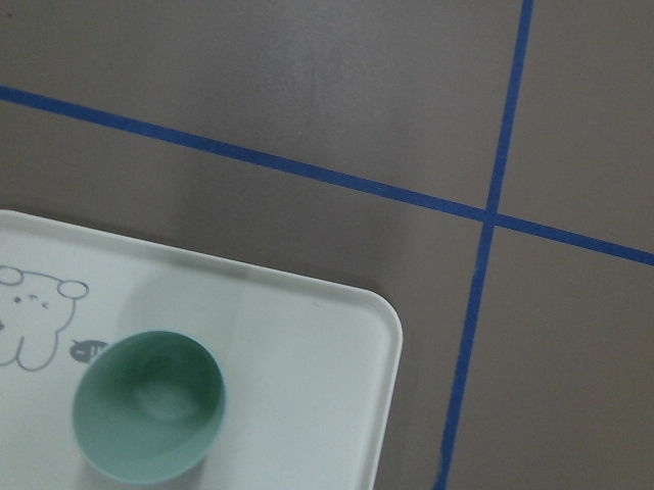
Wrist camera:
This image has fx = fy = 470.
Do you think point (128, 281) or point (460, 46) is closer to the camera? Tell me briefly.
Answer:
The nearer one is point (128, 281).
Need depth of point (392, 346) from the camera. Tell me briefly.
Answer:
Looks like 344 millimeters.
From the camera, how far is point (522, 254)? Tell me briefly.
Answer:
Close to 374 millimeters.
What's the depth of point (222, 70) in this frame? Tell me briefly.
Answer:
352 millimeters.
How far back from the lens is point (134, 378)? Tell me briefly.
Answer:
The camera is 313 millimeters from point (134, 378).
